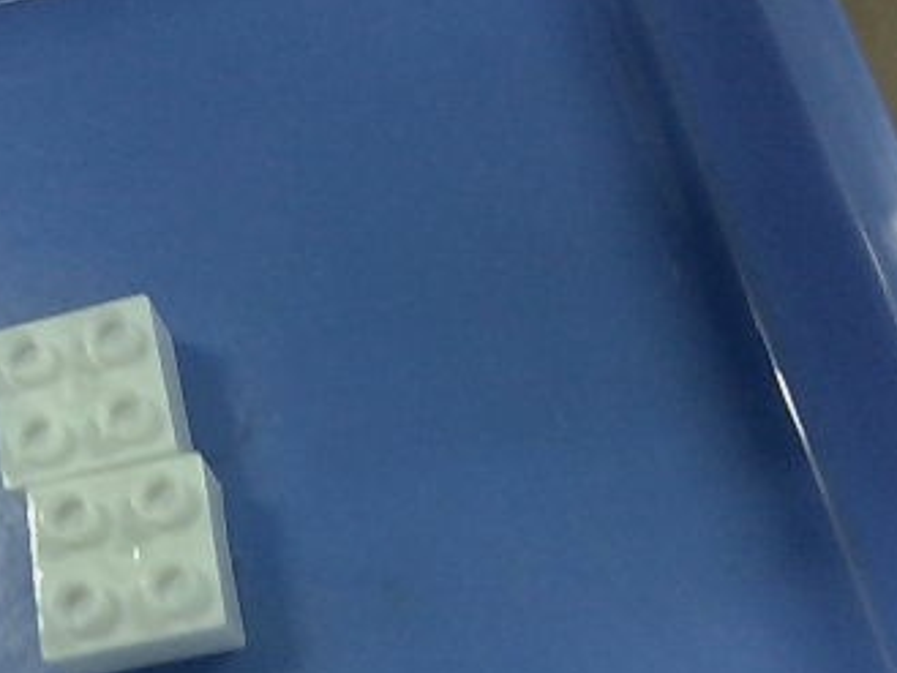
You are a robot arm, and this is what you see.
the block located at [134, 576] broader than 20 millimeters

Yes

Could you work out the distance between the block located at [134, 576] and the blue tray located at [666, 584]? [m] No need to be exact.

0.09

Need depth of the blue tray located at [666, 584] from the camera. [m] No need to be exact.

0.23

